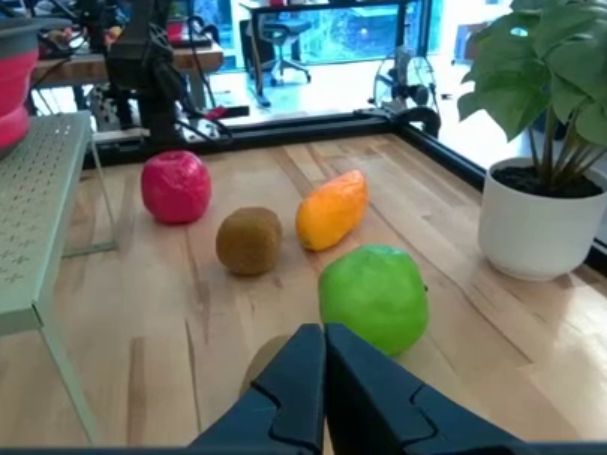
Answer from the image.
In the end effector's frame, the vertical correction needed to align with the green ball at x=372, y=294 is 7 cm down.
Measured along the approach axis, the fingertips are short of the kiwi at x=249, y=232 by 31 cm.
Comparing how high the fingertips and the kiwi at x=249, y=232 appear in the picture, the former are lower.
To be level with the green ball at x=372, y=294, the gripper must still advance 19 cm.
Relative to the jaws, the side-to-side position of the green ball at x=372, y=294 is 4 cm right.
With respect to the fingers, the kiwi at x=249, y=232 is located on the left.
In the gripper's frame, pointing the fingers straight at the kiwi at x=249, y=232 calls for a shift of 4 cm left and 7 cm down.
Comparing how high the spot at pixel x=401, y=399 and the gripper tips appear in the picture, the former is lower.
